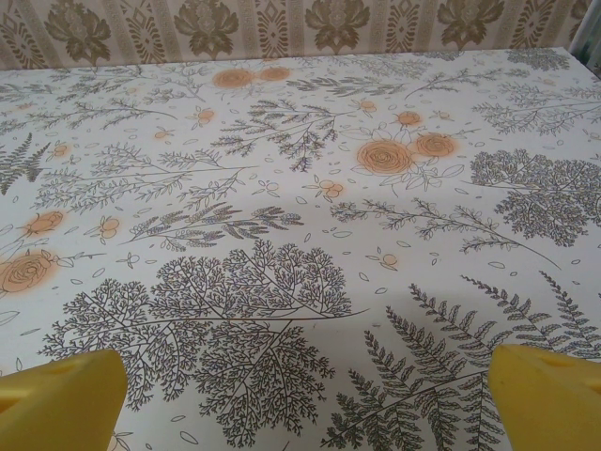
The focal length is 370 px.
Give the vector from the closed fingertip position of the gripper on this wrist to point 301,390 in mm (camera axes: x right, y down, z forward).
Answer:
(-2, 38, 70)

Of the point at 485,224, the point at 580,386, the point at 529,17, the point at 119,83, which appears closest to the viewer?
the point at 580,386

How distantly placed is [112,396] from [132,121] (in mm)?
280

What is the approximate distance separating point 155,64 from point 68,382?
1.275 feet

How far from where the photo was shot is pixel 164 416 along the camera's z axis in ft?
0.517

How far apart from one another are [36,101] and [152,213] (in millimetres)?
218

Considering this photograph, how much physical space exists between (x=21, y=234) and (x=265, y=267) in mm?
162

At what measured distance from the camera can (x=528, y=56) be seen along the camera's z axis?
369 millimetres

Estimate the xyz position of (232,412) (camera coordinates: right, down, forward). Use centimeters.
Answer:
(-3.1, 8.1, 15.8)

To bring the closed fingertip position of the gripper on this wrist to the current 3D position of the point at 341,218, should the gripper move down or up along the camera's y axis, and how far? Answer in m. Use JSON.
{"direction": "up", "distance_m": 0.040}

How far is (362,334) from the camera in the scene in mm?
180

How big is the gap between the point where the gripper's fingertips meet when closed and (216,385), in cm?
9.1

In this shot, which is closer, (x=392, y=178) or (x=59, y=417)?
(x=59, y=417)

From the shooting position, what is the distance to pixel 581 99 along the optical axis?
1.026ft

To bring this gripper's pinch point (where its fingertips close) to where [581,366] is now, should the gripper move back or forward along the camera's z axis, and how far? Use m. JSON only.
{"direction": "back", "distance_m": 0.017}

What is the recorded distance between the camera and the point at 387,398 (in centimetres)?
15.9

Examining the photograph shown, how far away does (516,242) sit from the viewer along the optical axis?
0.213m

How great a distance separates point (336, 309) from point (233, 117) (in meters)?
0.198

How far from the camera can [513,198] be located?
0.237 meters

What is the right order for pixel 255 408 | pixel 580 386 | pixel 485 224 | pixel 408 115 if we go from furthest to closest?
1. pixel 408 115
2. pixel 485 224
3. pixel 255 408
4. pixel 580 386

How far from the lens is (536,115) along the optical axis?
29.9 centimetres

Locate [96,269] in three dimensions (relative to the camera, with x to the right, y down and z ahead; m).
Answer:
(-0.120, 0.026, 0.211)

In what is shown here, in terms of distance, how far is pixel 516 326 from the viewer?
17.9cm

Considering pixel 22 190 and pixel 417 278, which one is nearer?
pixel 417 278

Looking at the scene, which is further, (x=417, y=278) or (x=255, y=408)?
(x=417, y=278)

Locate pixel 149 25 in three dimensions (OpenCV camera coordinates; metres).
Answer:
(-0.168, -0.218, 0.398)

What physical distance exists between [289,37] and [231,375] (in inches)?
14.52
